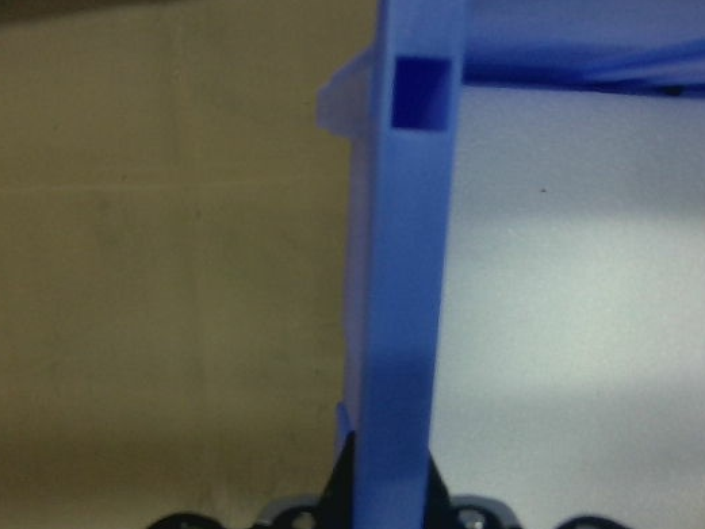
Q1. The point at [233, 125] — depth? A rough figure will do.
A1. 34cm.

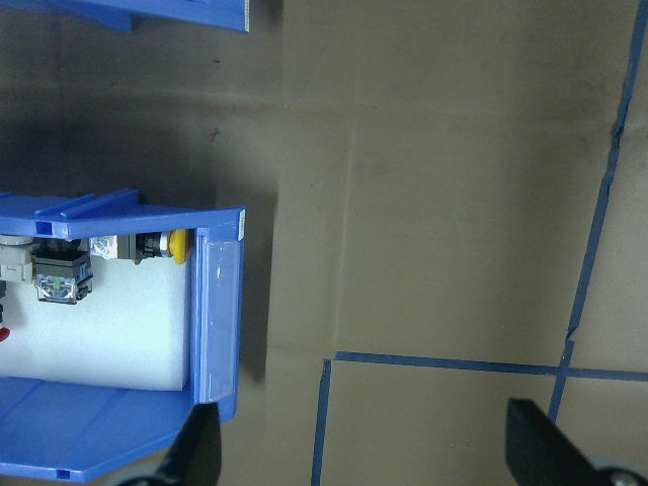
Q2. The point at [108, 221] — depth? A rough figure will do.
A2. 32cm.

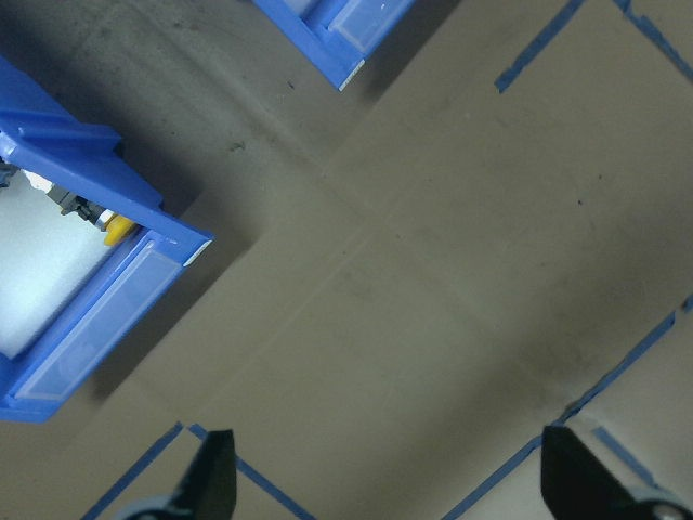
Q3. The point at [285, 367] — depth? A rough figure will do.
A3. 43cm.

